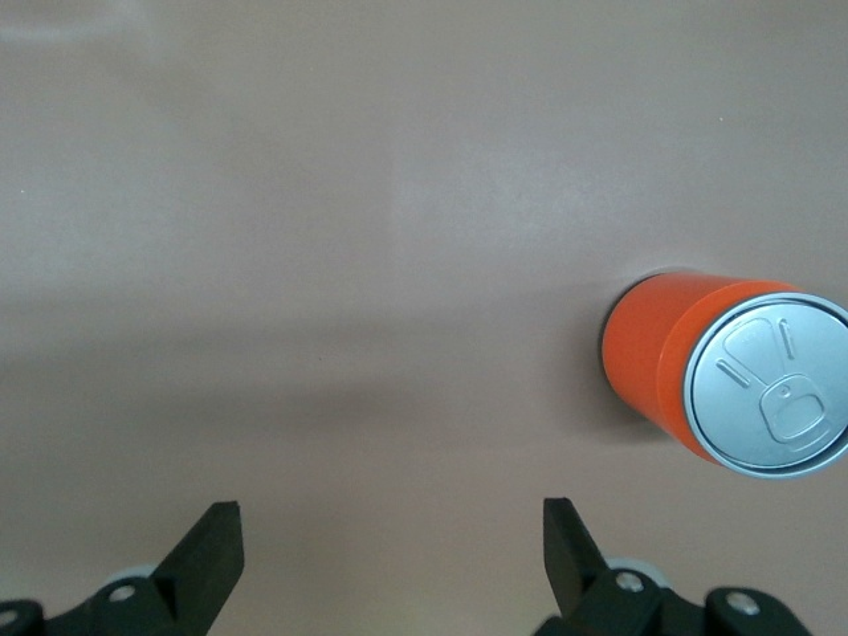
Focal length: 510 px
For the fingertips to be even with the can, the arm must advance 26.9cm.
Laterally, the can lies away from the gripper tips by 27.6cm to the right.
